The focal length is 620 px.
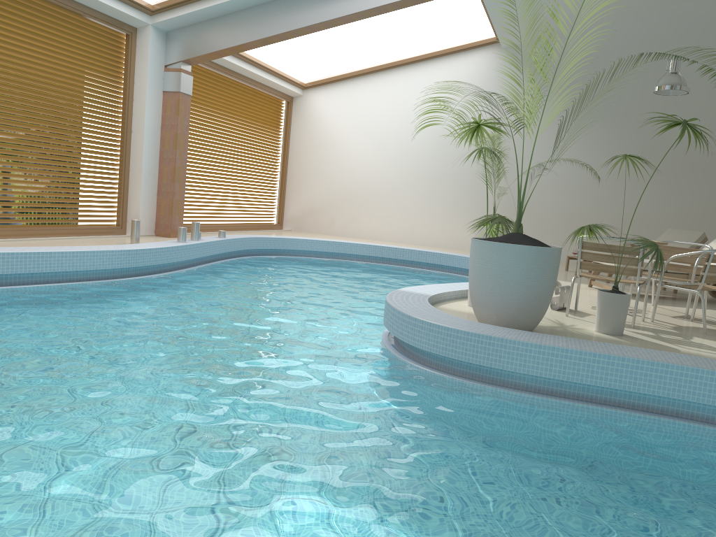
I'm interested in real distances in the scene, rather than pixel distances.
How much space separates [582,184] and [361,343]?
348 inches

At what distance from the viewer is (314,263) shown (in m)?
10.2

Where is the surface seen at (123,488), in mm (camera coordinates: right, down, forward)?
(-844, 791, 2230)

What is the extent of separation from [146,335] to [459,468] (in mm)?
2676

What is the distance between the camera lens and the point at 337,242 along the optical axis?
11.1 meters

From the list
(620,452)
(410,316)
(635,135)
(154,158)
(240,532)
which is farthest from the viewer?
(635,135)

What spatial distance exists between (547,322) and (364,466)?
292cm

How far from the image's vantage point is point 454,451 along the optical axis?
2.86 m

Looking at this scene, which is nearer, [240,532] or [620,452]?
[240,532]

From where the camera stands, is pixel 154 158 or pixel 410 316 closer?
pixel 410 316

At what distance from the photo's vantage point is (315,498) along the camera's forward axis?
229 cm

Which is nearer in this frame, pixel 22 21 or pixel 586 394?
pixel 586 394

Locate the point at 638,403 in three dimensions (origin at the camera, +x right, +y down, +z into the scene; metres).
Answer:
(1.70, 0.82, 3.77)

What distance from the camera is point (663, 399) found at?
373 centimetres

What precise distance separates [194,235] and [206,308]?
3121 millimetres

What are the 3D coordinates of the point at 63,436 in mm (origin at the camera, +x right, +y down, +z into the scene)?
(-1241, 710, 2617)

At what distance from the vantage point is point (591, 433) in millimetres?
3283

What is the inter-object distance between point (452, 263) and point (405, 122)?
4059 millimetres

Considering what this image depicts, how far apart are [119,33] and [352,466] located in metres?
8.42

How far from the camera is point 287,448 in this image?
8.90 feet

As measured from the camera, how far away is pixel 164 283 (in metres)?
6.79

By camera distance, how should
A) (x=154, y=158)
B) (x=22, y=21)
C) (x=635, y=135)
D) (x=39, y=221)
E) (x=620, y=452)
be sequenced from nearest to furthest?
(x=620, y=452) → (x=22, y=21) → (x=39, y=221) → (x=154, y=158) → (x=635, y=135)

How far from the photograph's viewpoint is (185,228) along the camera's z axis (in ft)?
26.6
